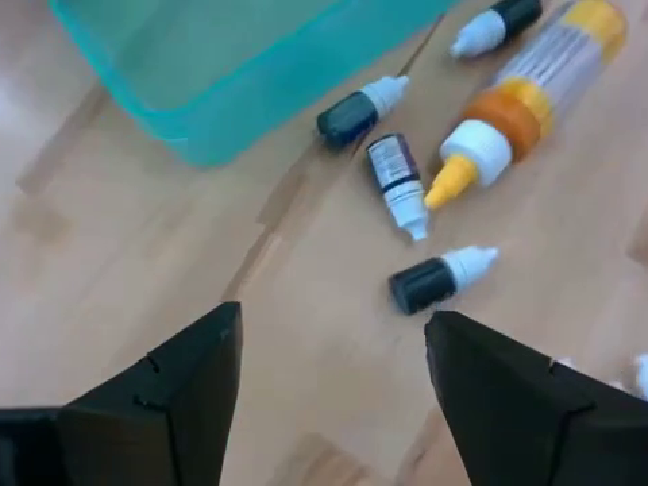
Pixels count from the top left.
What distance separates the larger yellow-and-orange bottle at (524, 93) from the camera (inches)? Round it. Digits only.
7
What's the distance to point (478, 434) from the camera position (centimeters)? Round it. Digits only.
8
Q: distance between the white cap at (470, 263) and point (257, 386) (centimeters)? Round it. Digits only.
10
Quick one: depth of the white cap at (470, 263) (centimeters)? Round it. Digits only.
19
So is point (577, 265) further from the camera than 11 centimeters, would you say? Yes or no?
Yes.
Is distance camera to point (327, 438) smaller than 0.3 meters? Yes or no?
Yes.
